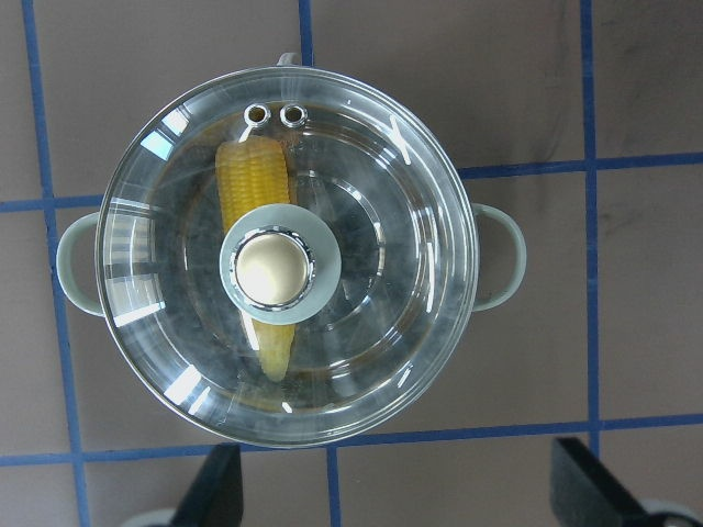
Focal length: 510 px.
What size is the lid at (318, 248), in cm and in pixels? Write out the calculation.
Actual span ≈ 24.1 cm
Endpoints: (102, 298), (471, 214)
Span in the image = sqrt((471 - 102)^2 + (298 - 214)^2) = 378 px
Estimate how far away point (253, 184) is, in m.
0.358
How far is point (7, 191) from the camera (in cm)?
45.4
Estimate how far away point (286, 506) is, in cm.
48.0
